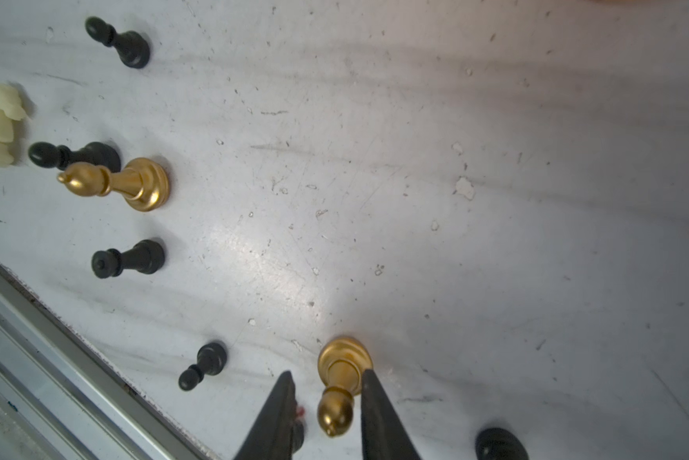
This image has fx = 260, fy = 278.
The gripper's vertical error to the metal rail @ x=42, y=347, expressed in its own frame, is 49 mm down.
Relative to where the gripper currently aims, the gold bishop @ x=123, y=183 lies 95 mm to the left and 53 mm up.
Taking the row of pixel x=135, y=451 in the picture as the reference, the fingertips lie above it.
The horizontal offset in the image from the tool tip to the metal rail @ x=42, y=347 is 185 mm to the left.
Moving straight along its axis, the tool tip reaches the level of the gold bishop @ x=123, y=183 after 55 mm.
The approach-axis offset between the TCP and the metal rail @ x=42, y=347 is 58 mm.
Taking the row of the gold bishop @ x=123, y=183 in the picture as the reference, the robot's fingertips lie below it.
